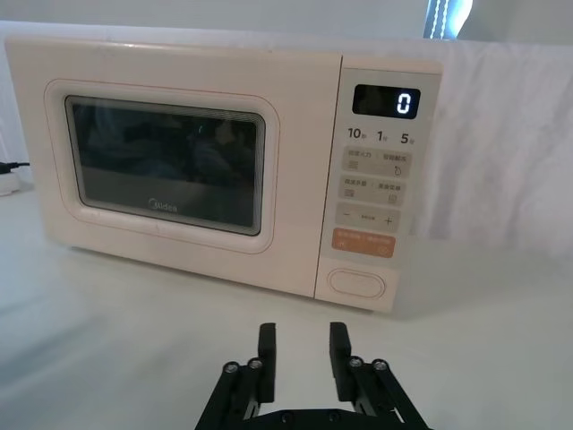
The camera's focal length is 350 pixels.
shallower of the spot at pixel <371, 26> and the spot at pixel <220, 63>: The spot at pixel <220, 63>
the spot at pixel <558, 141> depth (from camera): 55.4 centimeters
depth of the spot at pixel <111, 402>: 26.0 centimeters
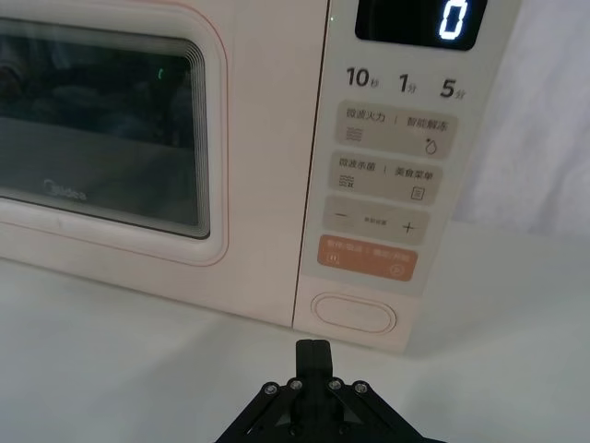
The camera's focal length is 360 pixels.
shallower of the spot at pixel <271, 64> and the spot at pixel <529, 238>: The spot at pixel <271, 64>
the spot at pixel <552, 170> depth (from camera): 48.5 centimeters
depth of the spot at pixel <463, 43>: 15.7 centimeters
